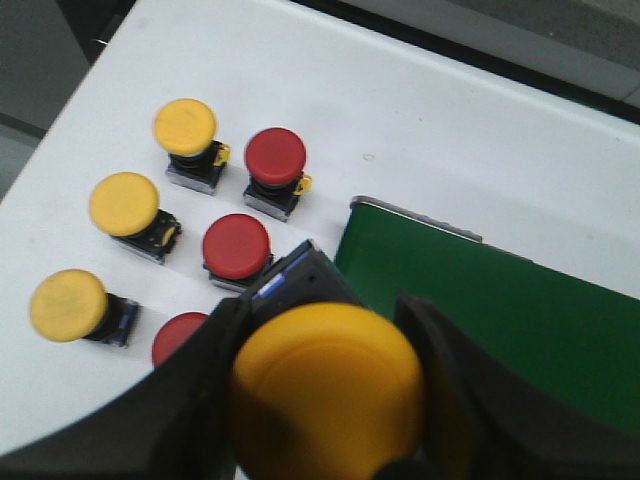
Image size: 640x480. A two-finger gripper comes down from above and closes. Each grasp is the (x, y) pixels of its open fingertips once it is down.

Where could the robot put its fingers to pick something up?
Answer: [[94, 250], [178, 190]]

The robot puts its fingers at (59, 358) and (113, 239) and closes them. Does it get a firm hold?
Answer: No

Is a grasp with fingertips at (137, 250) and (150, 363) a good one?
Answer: No

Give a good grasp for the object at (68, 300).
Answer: [[58, 363], [114, 265]]

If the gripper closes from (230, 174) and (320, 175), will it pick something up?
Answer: Yes

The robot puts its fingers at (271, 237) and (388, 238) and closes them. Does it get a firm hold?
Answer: No

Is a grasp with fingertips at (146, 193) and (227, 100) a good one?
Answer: No

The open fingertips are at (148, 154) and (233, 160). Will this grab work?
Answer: Yes

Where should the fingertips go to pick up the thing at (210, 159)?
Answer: [[147, 162], [236, 136]]

